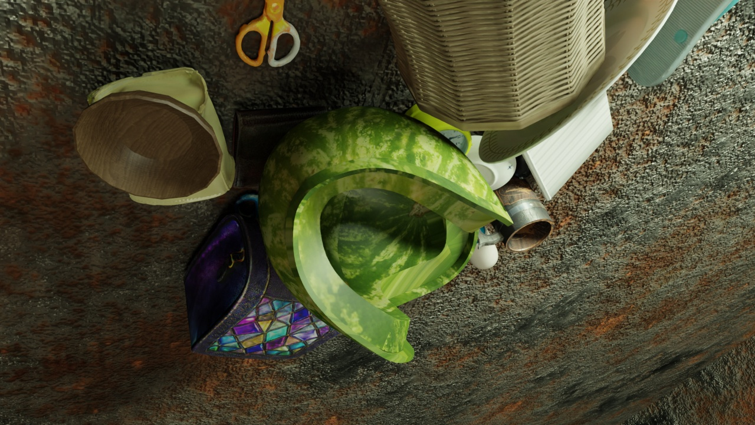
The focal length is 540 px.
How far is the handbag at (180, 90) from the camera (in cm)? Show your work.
Edge pixels: (144, 73), (190, 202)
True span ≈ 13.5 cm
Span in pixels = √((190 − 144)² + (202 − 73)²) = 137 px
Distance from the camera = focal length × true span / span in pixels = 540 × 13.5 / 137 = 53.2 cm
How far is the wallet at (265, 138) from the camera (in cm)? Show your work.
Edge pixels: (236, 111), (326, 111)
True span ≈ 10.2 cm
Span in pixels = 326 − 236 = 90 px
Distance from the camera = focal length × true span / span in pixels = 540 × 10.2 / 90 = 61.2 cm
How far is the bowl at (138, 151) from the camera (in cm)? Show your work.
Edge pixels: (76, 146), (219, 146)
True span ≈ 12.2 cm
Span in pixels = 219 − 76 = 143 px
Distance from the camera = focal length × true span / span in pixels = 540 × 12.2 / 143 = 46.1 cm
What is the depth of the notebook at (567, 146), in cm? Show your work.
Edge pixels: (534, 178), (612, 120)
True span ≈ 12.9 cm
Span in pixels = √((612 − 534)² + (178 − 120)²) = 97 px
Distance from the camera = focal length × true span / span in pixels = 540 × 12.9 / 97 = 71.8 cm
